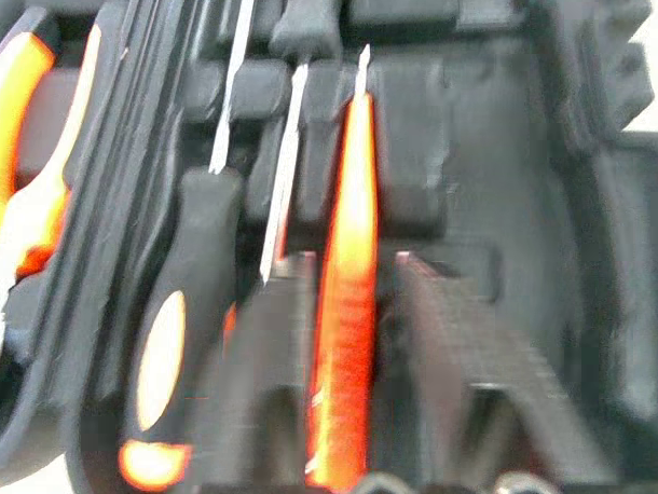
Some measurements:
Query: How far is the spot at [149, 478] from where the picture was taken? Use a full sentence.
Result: From where the picture was taken, the spot at [149, 478] is about 94 mm away.
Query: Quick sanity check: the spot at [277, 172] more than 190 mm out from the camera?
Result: No.
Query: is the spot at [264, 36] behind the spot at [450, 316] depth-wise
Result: Yes.
